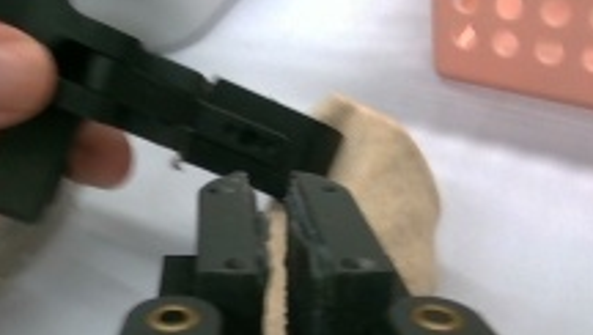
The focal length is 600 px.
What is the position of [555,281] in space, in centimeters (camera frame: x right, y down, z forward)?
(7.3, 3.3, 17.9)

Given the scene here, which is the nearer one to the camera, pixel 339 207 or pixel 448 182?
pixel 339 207

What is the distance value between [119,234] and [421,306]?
16.3cm

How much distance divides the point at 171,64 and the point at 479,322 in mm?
95

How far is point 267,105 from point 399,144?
34 mm

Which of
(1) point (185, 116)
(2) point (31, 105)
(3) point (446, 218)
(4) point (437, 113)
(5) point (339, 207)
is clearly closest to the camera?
(5) point (339, 207)

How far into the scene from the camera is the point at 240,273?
2.89 inches

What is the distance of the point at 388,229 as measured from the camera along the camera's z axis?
0.478 ft

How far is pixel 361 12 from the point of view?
11.99 inches

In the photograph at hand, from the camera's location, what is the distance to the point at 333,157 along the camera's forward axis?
156 millimetres

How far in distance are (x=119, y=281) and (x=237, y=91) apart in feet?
0.29

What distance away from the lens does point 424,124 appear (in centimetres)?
23.7

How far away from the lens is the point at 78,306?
19.4 centimetres

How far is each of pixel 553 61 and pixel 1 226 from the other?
0.21 m

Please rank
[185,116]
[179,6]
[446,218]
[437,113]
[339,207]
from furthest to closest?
[179,6], [437,113], [446,218], [185,116], [339,207]

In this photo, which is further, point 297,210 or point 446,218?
point 446,218

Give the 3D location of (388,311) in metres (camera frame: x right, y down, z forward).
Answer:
(0.011, 0.018, 0.074)

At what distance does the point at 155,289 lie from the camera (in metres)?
0.20

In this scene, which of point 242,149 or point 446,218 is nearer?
point 242,149

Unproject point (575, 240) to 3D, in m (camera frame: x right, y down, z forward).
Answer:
(0.082, 0.022, 0.189)

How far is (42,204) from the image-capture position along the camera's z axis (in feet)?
0.45

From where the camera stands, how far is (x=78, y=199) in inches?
9.17

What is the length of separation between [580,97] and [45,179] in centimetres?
18.5
